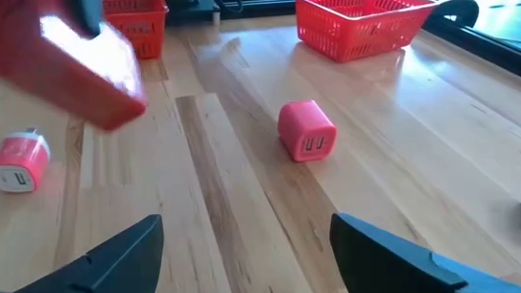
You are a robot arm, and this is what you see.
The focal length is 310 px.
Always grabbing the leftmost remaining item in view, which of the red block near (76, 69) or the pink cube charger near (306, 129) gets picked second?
the pink cube charger

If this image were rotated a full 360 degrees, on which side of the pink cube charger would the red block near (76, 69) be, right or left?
left

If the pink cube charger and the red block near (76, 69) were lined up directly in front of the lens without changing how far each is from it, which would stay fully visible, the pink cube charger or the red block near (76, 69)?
the red block

